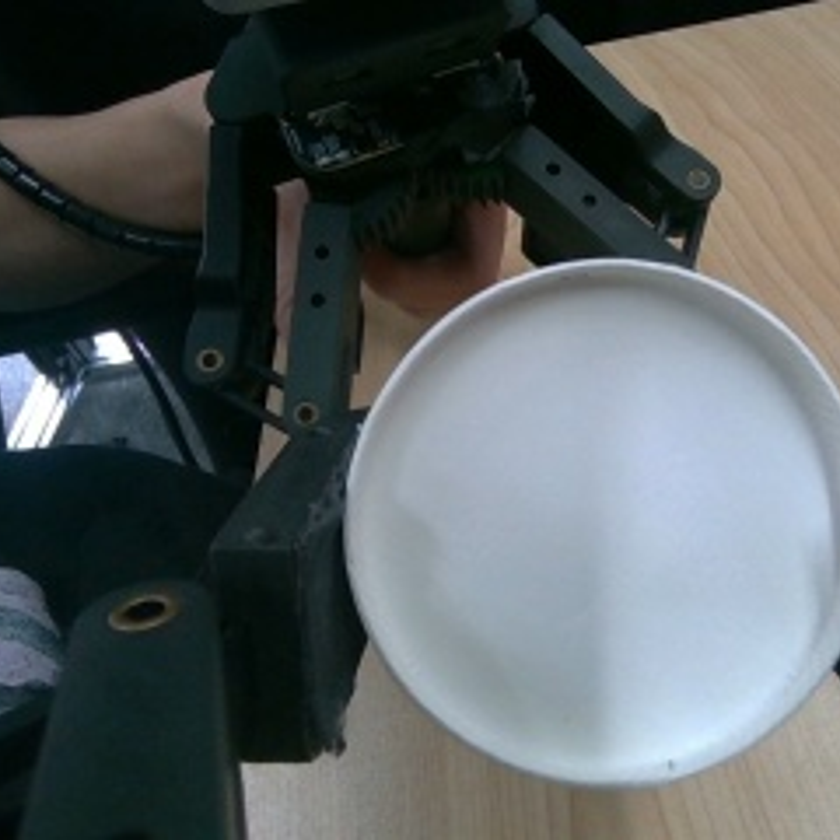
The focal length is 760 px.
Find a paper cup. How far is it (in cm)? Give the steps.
Pixel: (607, 481)
Opposite edges: (609, 260), (609, 785)
Size in pixels = 785 - 260 = 525 px
Real size ≈ 5.4 cm
Distance from the camera = focal length * real size / size in pixels = 760 * 5.4 / 525 = 7.8 cm
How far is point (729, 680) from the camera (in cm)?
7.9
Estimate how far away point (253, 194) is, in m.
0.166
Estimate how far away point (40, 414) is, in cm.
112.2
